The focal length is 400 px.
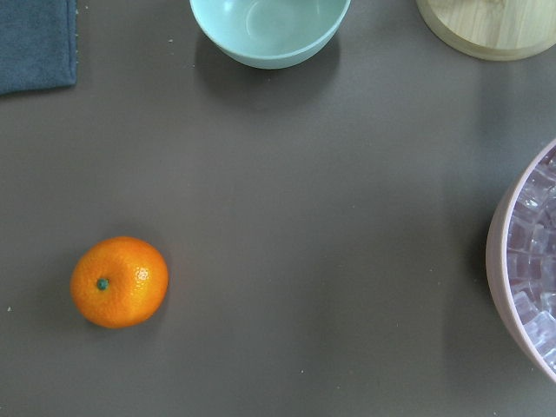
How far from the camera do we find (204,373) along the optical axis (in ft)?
1.12

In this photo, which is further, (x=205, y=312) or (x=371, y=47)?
(x=371, y=47)

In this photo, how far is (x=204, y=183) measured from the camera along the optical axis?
366mm

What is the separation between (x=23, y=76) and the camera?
386 mm

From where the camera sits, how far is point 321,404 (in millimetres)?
330

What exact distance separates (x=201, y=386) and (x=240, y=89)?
0.875 feet

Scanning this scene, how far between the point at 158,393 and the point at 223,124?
243mm

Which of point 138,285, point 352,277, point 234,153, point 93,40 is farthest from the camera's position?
point 93,40

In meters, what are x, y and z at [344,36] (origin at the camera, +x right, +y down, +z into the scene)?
(0.061, -0.160, 0.376)

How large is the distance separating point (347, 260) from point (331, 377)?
0.320 feet

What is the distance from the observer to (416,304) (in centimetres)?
33.5

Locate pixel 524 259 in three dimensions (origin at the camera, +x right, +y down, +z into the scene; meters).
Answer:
(0.189, 0.040, 0.309)

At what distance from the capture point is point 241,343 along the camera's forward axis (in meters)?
0.34

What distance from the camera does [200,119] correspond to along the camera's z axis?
1.233 ft

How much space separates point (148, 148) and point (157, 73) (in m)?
0.07

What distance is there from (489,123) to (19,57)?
0.45m

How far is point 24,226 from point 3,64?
161 millimetres

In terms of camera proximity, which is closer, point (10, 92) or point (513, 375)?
point (513, 375)

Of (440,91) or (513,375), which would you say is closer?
(513,375)

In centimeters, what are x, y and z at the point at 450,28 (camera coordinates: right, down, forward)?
(15.3, -16.0, 35.7)

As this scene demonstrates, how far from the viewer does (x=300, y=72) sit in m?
0.37

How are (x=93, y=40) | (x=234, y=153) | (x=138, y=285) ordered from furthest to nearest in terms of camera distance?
(x=93, y=40), (x=234, y=153), (x=138, y=285)

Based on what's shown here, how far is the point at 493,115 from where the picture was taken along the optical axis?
1.161 feet
